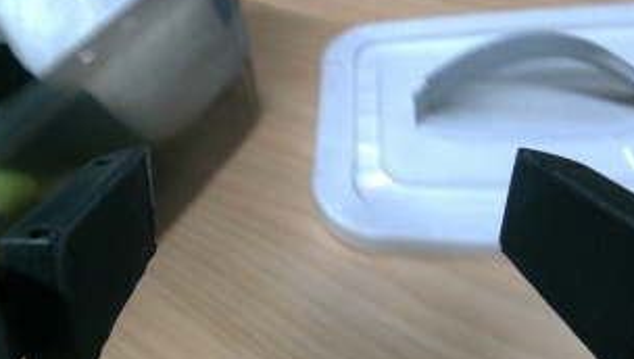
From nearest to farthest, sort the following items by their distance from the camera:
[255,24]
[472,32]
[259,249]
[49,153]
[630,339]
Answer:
1. [630,339]
2. [49,153]
3. [259,249]
4. [472,32]
5. [255,24]

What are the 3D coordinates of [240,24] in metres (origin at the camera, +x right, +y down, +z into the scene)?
(-0.041, -0.084, 0.238)

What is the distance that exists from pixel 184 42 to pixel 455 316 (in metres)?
0.179

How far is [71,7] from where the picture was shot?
7.17 inches

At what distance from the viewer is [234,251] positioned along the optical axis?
9.69 inches

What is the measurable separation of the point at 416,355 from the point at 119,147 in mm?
164

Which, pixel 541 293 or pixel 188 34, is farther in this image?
pixel 188 34

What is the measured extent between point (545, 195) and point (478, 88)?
21.7cm

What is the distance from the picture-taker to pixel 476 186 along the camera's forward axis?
0.249m

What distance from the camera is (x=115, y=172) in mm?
81

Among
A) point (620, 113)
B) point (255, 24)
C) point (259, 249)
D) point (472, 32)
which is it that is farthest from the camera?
point (255, 24)

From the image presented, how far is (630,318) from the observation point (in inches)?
2.84

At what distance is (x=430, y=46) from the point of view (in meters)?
0.316

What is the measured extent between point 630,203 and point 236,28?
201 millimetres

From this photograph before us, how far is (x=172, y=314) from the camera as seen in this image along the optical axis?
0.230m

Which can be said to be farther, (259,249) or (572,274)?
(259,249)

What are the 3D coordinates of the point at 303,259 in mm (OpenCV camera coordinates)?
(-7, 42, 239)

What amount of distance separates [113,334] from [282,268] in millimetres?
92

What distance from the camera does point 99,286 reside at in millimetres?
72

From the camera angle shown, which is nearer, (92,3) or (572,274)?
(572,274)

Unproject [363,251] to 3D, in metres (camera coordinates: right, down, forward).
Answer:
(0.024, 0.037, 0.238)

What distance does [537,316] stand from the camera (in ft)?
0.692

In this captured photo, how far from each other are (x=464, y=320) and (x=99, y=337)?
178 millimetres
